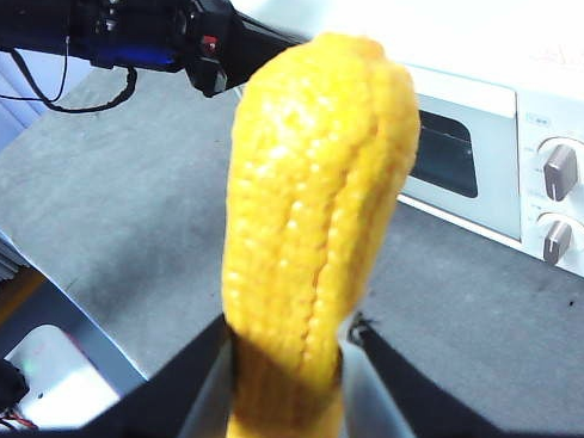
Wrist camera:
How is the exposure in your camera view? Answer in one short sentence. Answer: The image is bright, with the top of the white appliance looking washed out.
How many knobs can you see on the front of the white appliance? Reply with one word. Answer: Two
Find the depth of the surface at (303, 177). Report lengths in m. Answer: approx. 0.102 m
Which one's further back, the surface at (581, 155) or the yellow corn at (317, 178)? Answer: the surface at (581, 155)
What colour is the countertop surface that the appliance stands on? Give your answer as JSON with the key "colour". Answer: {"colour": "grey"}
